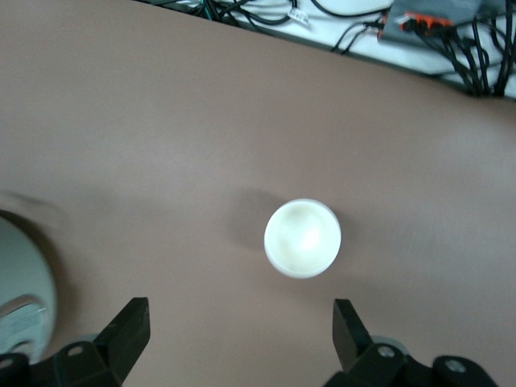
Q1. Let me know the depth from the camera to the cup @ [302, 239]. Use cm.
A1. roughly 35.4 cm

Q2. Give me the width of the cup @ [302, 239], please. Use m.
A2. roughly 0.081 m

